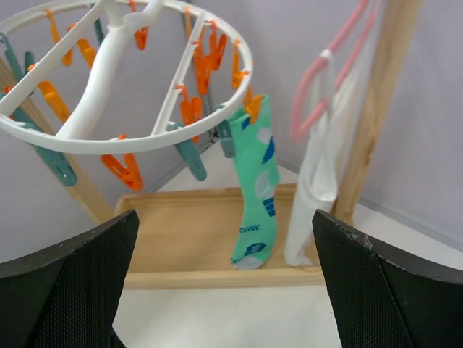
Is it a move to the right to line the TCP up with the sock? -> yes
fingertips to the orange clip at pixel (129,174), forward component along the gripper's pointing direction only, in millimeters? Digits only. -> 106
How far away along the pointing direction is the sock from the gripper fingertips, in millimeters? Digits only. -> 231
